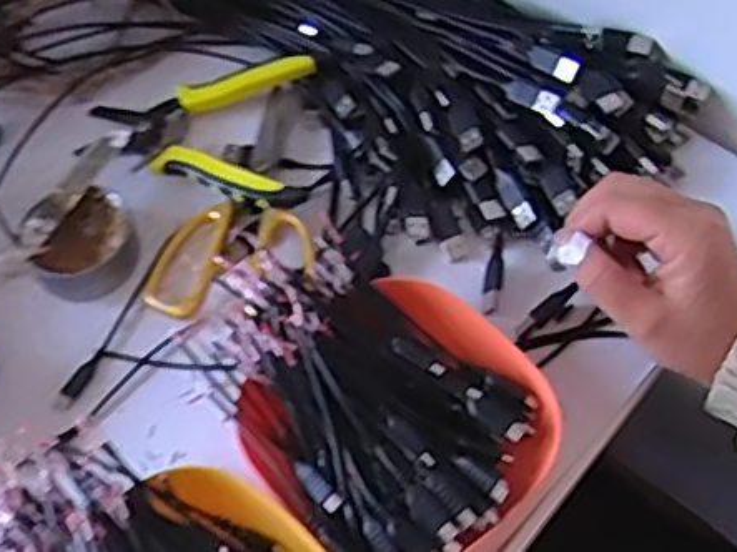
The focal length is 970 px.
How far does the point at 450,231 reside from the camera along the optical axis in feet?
1.799

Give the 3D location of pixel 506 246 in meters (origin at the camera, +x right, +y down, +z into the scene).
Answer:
(0.078, -0.016, 0.547)

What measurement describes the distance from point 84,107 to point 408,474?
0.330 meters

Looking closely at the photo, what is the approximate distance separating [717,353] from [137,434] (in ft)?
0.967

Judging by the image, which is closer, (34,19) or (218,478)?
(218,478)

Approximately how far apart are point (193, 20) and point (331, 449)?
1.061 feet

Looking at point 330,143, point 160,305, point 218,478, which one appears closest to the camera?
point 218,478

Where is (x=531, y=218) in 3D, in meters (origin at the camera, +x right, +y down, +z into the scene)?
(0.091, -0.032, 0.540)

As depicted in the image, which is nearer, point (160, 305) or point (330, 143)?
point (160, 305)

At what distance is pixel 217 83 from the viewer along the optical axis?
1.987 ft

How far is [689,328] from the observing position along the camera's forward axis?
1.505ft

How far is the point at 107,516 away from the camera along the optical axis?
434 mm

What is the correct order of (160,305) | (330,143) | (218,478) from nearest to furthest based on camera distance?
(218,478) < (160,305) < (330,143)

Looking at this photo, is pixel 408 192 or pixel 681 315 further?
pixel 408 192

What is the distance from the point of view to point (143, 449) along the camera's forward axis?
0.496 m

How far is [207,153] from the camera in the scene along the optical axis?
0.580 meters

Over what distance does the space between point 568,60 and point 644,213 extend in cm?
13.5

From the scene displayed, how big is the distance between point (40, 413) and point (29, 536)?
102 mm

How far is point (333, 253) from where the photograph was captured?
1.633 ft

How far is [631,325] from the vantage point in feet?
1.521

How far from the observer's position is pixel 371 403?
1.500 feet

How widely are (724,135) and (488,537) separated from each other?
29.3cm

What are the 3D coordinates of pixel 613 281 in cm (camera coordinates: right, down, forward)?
(11.7, 0.3, 46.4)
